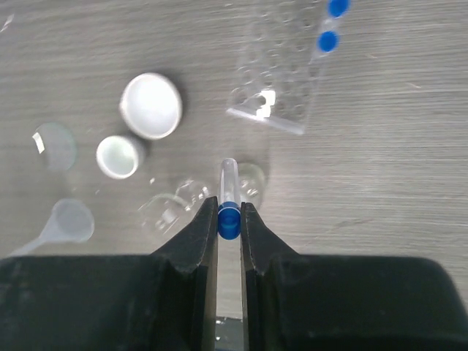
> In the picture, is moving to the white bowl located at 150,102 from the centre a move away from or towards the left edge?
towards
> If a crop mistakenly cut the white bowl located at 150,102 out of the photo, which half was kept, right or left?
right
